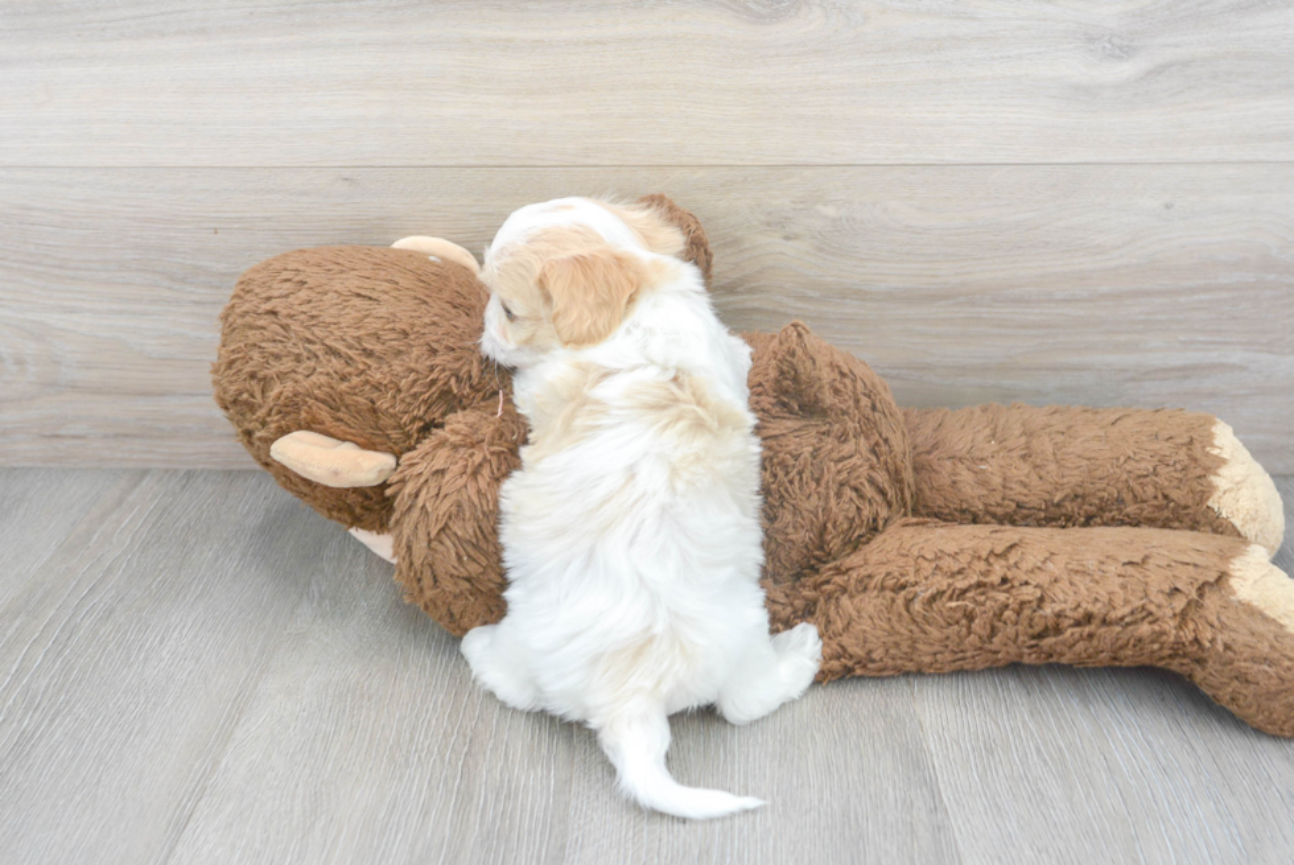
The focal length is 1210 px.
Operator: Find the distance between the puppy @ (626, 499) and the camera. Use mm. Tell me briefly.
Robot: It's roughly 512 mm from the lens.
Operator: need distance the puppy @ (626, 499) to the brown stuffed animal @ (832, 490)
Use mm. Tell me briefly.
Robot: 112 mm
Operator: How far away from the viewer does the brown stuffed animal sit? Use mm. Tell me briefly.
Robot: Its depth is about 570 mm.
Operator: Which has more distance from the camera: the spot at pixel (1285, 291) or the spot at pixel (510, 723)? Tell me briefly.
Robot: The spot at pixel (1285, 291).
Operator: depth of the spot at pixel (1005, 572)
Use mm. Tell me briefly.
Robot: Maybe 546 mm.
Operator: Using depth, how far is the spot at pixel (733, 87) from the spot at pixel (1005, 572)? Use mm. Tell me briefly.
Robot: Somewhere around 272 mm.
